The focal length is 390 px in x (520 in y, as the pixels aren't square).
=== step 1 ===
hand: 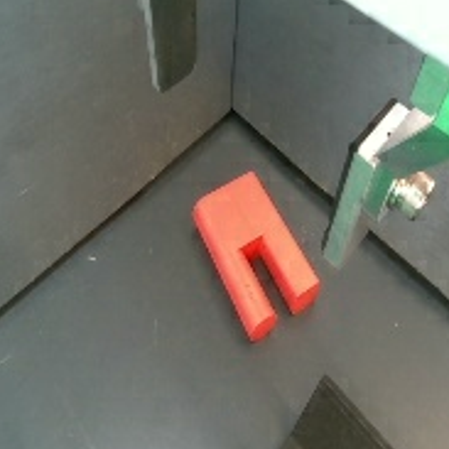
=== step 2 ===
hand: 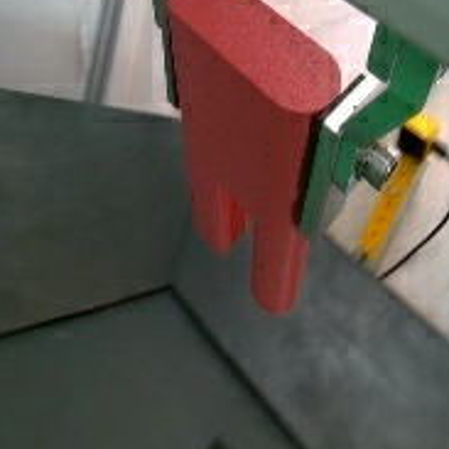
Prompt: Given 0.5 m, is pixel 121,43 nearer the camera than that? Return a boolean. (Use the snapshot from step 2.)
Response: false

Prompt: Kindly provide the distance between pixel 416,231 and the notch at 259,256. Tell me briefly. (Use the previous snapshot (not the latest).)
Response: About 0.131 m.

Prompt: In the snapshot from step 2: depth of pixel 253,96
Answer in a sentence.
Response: It's 0.107 m away.

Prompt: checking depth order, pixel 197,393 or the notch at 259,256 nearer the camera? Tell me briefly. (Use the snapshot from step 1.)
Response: Closer: pixel 197,393

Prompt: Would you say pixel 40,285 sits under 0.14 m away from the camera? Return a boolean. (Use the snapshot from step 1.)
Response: false

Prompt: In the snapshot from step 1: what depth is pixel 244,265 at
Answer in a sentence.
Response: It's roughly 0.303 m from the lens.

